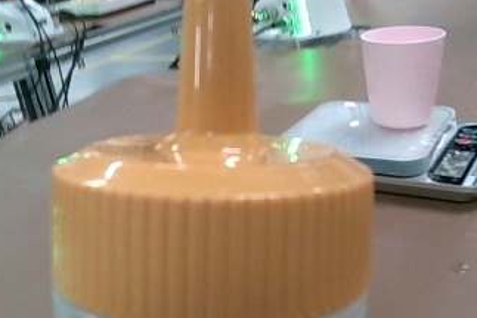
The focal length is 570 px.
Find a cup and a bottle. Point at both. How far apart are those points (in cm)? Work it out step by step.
Cup: pixel (400, 53), depth ≈ 49.7 cm
Bottle: pixel (210, 264), depth ≈ 6.7 cm
Offset in the image plane ≈ 17.0 cm
Depth offset = 49.7 − 6.7 = 43.0 cm
Straight-line distance = √(offset in the image plane² + depth offset²) = √(17.0² + 43.0²) = 46.2 cm
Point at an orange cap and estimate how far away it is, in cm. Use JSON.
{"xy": [213, 227], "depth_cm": 6.7}
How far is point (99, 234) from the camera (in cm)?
7.0
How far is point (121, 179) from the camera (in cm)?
7.0
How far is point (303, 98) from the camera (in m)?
0.788
